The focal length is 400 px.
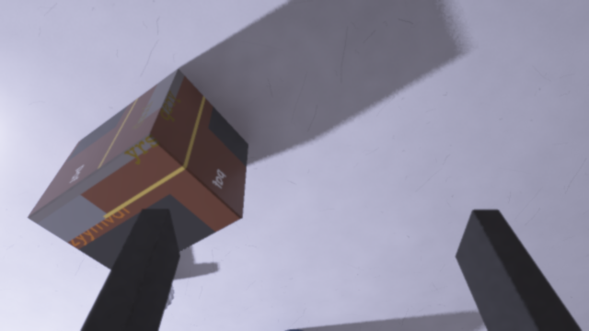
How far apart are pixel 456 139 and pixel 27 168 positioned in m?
0.256

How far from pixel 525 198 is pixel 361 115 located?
0.137 meters

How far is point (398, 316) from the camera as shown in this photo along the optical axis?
13.93 inches

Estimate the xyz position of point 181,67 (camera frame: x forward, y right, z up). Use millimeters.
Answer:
(203, -57, 50)

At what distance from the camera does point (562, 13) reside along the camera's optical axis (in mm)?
195

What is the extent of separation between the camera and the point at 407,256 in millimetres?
303

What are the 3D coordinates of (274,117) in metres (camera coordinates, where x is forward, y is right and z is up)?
(0.223, -0.011, 0.027)

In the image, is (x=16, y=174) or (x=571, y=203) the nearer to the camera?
(x=16, y=174)

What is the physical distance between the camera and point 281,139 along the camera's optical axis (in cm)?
23.2

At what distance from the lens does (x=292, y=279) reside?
1.028 ft

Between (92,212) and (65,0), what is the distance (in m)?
0.097

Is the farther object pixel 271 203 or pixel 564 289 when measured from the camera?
pixel 564 289

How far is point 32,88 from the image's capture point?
20.6cm

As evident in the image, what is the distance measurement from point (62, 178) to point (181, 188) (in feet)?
0.210

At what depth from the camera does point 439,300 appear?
0.341 metres

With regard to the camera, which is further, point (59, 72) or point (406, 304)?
point (406, 304)

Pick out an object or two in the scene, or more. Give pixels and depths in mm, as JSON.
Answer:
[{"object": "box", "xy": [148, 171], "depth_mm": 164}]

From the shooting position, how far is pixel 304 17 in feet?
0.624
